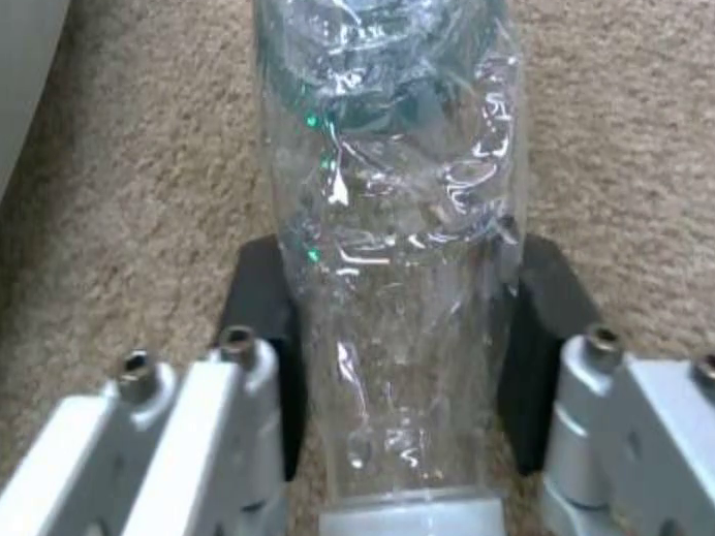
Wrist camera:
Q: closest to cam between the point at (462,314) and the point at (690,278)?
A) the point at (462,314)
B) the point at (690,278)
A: A)
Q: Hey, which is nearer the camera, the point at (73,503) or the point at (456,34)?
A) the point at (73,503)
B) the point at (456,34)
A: A)
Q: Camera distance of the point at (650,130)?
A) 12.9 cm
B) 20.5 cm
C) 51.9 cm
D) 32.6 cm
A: A)
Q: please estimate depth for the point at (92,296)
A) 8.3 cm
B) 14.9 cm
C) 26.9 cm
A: B)
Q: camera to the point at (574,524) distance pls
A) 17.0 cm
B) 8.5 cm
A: B)
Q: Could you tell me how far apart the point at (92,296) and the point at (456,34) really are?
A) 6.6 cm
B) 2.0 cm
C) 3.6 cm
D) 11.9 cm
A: D)
